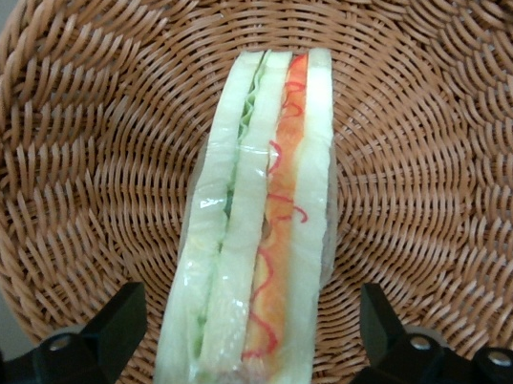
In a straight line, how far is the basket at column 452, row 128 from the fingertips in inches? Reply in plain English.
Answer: Straight-line range from the fingertips to the basket at column 452, row 128: 5.4 in.
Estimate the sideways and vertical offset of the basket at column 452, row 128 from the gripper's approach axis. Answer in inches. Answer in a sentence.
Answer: To line the gripper up with the basket at column 452, row 128 in its own frame, it should move 4.2 in to the right and 2.7 in up.
